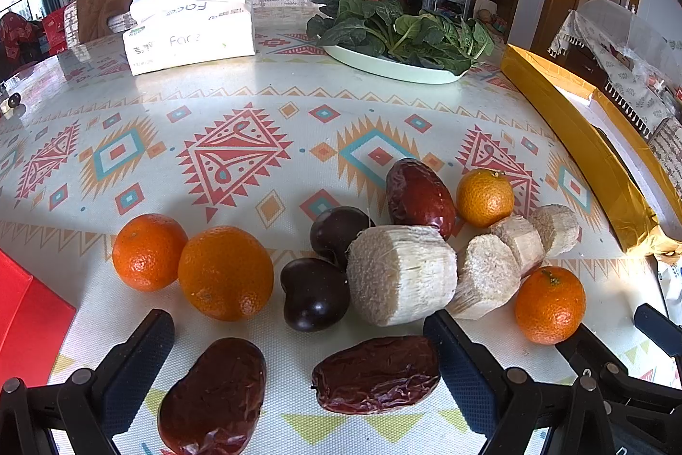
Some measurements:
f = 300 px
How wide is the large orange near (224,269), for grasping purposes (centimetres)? Somewhere near 3.4 centimetres.
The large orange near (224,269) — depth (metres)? The large orange near (224,269) sits about 0.093 metres away.
